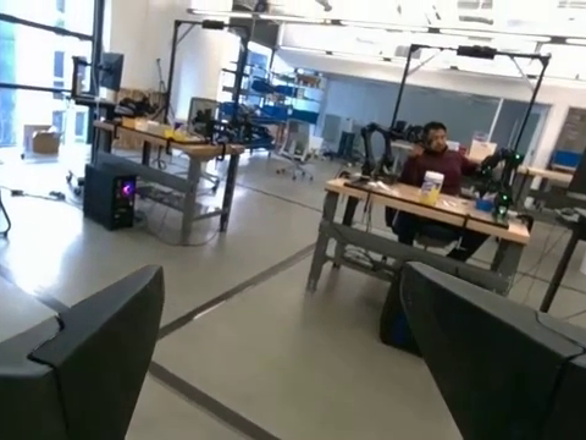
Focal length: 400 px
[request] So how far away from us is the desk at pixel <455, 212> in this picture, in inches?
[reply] 103.9
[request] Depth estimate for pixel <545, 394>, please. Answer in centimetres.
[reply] 7.2
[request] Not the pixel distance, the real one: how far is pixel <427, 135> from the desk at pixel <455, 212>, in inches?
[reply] 33.9
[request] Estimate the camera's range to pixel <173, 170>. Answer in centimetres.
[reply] 367.7
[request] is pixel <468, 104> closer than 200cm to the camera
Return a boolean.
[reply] False
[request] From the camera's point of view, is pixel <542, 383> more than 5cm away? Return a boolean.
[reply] True
